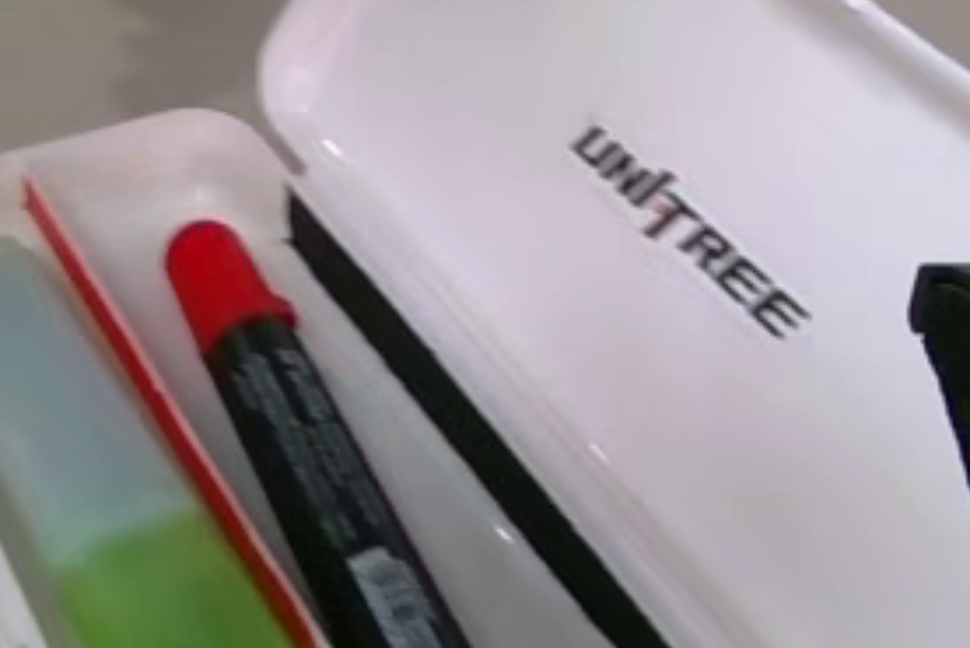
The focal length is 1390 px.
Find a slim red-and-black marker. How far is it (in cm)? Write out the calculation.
Location: (400, 642)
Edges: (292, 546), (385, 496)
Span in pixels = √((385 - 292)² + (546 - 496)²) = 106 px
Real span ≈ 1.7 cm
Distance from the camera = focal length · real span / span in pixels = 1390 · 1.7 / 106 = 22.3 cm
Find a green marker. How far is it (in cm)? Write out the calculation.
Location: (173, 625)
Edges: (28, 531), (166, 454)
Span in pixels = √((166 - 28)² + (531 - 454)²) = 158 px
Real span ≈ 2.6 cm
Distance from the camera = focal length · real span / span in pixels = 1390 · 2.6 / 158 = 22.9 cm
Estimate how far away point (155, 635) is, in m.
0.209
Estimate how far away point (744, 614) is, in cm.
21.5
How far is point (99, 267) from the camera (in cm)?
28.6
